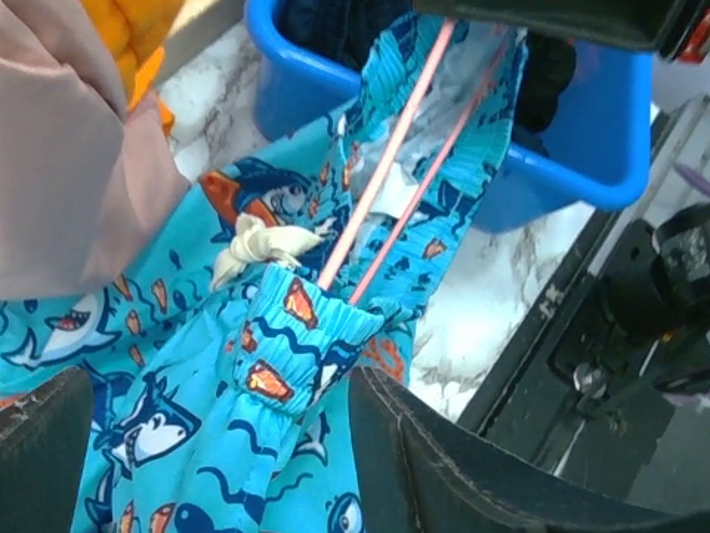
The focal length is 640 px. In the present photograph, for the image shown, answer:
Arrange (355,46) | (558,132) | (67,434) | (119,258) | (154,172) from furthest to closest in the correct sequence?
(558,132), (355,46), (154,172), (119,258), (67,434)

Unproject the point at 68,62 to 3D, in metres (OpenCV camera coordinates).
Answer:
(-0.075, -0.054, 0.161)

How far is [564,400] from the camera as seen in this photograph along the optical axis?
0.55 meters

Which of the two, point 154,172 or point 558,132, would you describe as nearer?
point 154,172

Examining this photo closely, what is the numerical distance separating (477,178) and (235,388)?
12.8 centimetres

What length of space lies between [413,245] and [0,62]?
152mm

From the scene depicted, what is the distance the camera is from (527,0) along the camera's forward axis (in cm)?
23.1

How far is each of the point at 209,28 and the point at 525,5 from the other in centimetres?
37.0

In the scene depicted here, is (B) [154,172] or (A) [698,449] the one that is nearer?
(B) [154,172]

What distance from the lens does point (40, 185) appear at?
192 mm

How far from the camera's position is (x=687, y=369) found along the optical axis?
614 millimetres

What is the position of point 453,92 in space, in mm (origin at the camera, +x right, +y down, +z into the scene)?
(35, -65, 252)

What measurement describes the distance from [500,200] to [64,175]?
0.39m

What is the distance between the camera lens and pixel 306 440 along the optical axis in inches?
16.79

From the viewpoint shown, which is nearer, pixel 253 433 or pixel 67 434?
pixel 67 434

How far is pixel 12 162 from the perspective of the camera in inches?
6.77

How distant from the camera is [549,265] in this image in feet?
1.99

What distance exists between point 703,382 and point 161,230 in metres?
0.49

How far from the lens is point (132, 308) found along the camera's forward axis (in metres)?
0.40

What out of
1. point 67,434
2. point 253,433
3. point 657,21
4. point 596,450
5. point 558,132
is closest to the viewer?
point 67,434

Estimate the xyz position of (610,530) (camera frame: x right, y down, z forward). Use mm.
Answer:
(17, 18, 46)

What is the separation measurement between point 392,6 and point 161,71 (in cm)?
18.6

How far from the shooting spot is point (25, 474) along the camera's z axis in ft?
0.31
